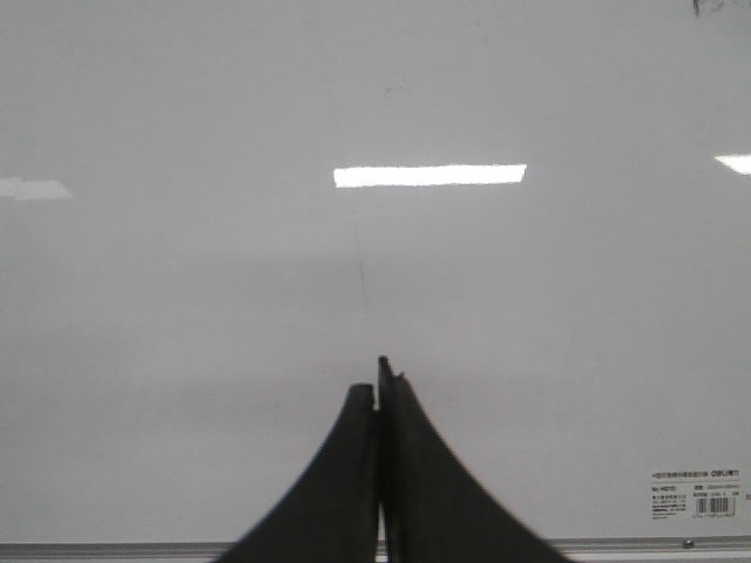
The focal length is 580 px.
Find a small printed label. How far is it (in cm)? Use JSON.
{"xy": [694, 492], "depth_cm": 32.4}
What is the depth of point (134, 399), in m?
0.325
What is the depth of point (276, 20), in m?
0.306
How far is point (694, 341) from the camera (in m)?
0.316
